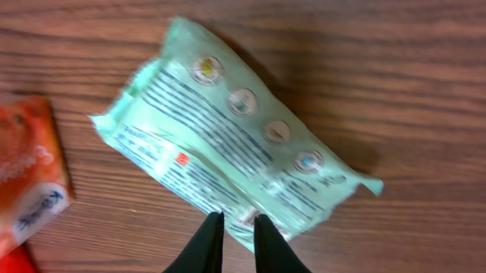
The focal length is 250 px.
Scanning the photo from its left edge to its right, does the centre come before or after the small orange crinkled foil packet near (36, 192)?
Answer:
After
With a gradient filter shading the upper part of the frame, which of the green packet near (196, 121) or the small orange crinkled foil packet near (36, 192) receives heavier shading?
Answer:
The green packet
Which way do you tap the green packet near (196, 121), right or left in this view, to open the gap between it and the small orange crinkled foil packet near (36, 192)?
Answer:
Right
